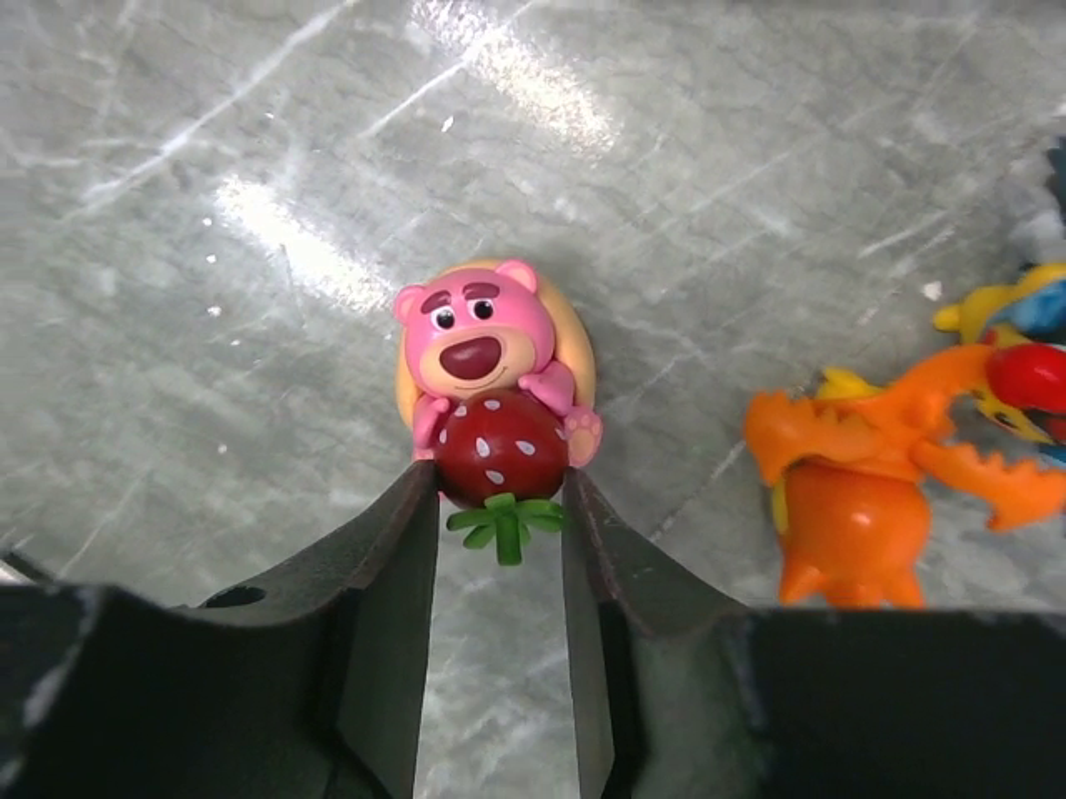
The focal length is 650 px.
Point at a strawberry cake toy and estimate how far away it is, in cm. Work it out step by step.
Position in the image: (493, 365)
Opposite edges: (457, 267), (547, 528)
Size in the image = sqrt((547 - 457)**2 + (528 - 267)**2) = 276 px
Physical size ~ 6.4 cm
Depth = focal length * physical size / size in the image = 650 * 6.4 / 276 = 15.1 cm
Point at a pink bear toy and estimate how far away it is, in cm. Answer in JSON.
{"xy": [478, 325], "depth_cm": 14.9}
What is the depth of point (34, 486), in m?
0.217
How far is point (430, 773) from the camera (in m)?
0.236
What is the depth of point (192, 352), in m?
0.201
